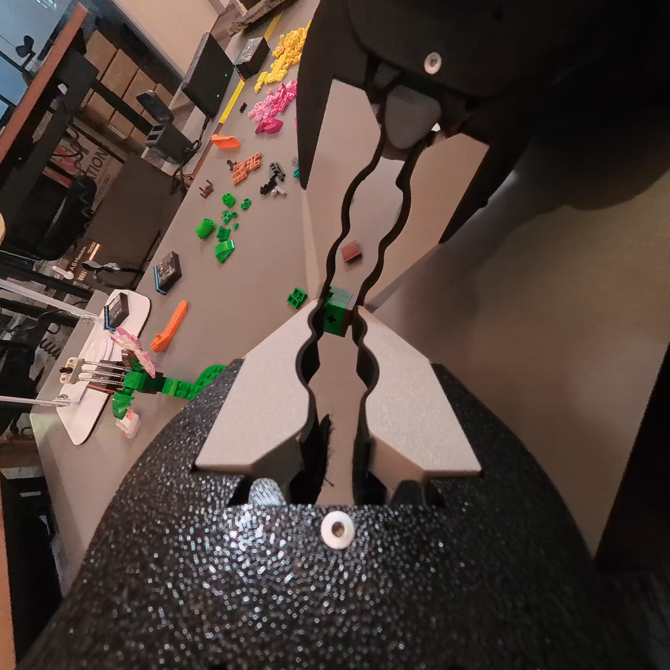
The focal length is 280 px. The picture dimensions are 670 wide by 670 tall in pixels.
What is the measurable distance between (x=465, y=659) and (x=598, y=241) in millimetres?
199

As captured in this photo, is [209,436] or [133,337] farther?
[133,337]

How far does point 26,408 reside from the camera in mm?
534

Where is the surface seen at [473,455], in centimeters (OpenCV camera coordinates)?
(3.3, 2.8, 6.6)

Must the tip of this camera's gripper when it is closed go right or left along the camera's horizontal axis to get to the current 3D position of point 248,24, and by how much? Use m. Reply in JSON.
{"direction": "left", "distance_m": 0.165}

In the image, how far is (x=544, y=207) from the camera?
17.6cm

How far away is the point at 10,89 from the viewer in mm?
1586

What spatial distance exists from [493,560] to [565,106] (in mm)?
275

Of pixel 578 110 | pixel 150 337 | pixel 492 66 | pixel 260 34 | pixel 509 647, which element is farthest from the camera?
pixel 260 34

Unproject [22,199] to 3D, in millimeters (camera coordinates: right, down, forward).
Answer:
(-1331, -580, 1199)

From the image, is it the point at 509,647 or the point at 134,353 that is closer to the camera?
the point at 509,647

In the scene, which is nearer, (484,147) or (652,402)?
(484,147)

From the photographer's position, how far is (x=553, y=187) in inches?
6.97

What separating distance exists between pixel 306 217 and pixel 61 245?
2.417 m

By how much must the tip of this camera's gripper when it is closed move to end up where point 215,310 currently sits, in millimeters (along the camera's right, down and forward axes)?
(-139, -14, 174)

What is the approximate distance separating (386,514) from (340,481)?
0.152 metres

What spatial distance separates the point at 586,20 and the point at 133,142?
433.7cm

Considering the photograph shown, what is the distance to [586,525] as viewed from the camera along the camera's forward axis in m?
0.125

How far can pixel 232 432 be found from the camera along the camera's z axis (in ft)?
0.233

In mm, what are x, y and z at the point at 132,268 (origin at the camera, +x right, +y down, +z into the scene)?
(-355, -116, 493)

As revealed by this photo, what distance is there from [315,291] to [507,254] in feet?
0.415

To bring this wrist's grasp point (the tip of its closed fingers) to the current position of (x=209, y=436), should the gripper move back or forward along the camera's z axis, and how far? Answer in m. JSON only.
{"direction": "back", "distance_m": 0.082}

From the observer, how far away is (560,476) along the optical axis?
134 millimetres

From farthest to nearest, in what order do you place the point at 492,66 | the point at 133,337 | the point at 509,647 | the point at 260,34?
the point at 260,34
the point at 133,337
the point at 492,66
the point at 509,647

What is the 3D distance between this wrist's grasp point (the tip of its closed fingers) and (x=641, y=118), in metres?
0.210

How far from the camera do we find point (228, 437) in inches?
2.75

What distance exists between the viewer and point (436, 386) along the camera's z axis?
8.6cm
